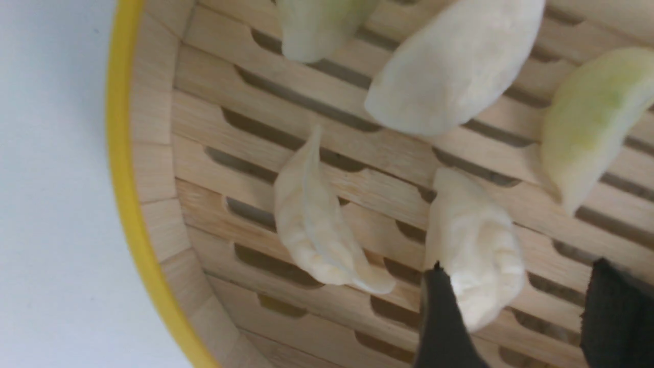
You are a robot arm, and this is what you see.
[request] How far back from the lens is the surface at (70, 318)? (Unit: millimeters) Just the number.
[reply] 190
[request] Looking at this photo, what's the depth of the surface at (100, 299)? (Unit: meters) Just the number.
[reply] 0.189
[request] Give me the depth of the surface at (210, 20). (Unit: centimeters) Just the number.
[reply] 15.4
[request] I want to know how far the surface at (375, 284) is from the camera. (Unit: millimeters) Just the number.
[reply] 160
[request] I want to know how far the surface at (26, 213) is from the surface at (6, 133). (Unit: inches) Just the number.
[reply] 1.3
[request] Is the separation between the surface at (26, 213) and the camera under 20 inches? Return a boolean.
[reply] true
